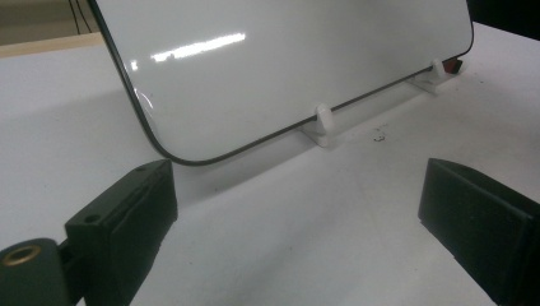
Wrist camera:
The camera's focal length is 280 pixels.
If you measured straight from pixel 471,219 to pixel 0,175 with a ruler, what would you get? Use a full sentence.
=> In the real scene, pixel 471,219 and pixel 0,175 are separated by 26.4 cm, point to point.
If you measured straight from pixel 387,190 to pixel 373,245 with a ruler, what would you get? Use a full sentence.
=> In the real scene, pixel 387,190 and pixel 373,245 are separated by 4.9 cm, point to point.
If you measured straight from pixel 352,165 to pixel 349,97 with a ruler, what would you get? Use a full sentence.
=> In the real scene, pixel 352,165 and pixel 349,97 are separated by 5.8 cm, point to point.
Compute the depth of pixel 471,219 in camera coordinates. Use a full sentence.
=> Measured from the camera, pixel 471,219 is 7.2 cm away.
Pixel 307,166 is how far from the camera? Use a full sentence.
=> Relative to the camera, pixel 307,166 sits at a depth of 21.5 cm.
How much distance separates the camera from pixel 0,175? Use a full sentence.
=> In this image, the depth of pixel 0,175 is roughly 18.8 cm.
